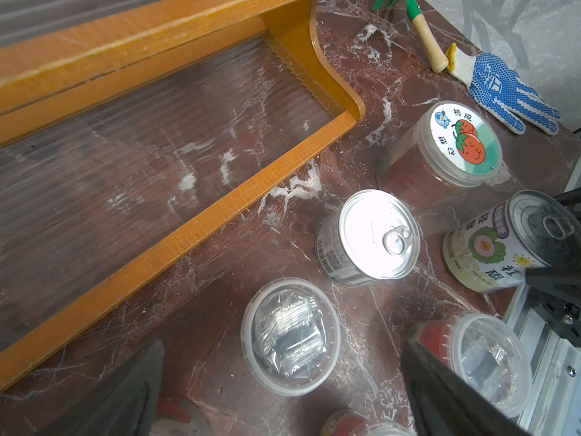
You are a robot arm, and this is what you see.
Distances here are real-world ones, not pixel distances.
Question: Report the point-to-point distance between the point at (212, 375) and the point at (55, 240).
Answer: Straight line: 0.172 m.

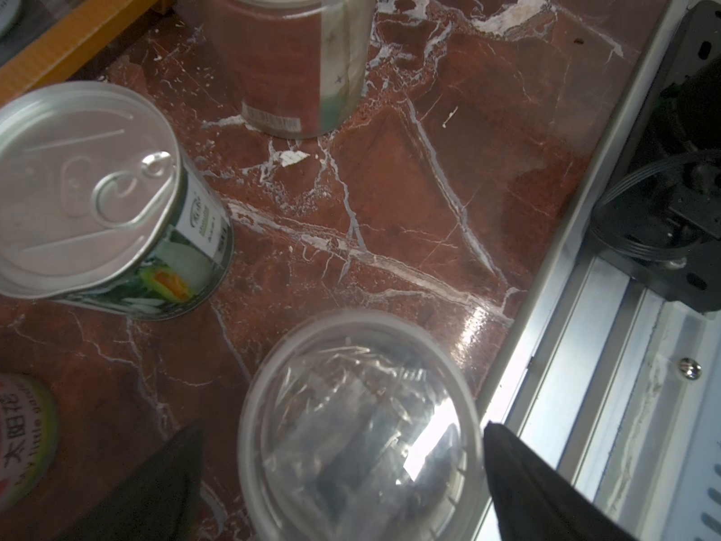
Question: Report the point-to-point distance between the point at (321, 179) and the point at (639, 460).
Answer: Straight line: 0.203 m.

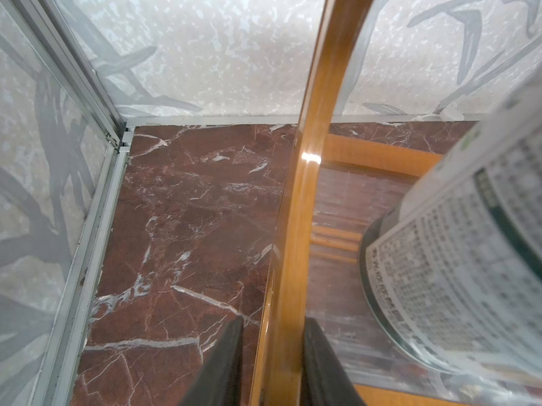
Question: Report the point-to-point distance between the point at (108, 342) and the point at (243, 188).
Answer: Straight line: 0.210 m.

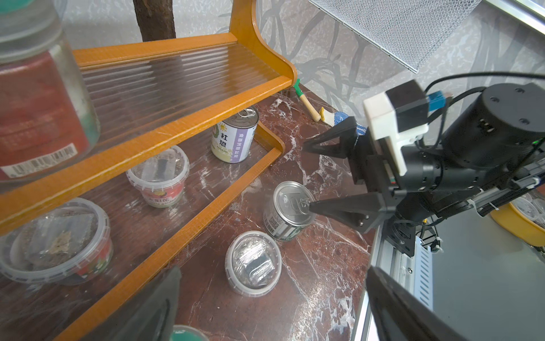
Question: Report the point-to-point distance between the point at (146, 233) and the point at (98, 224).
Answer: Straight line: 0.087 m.

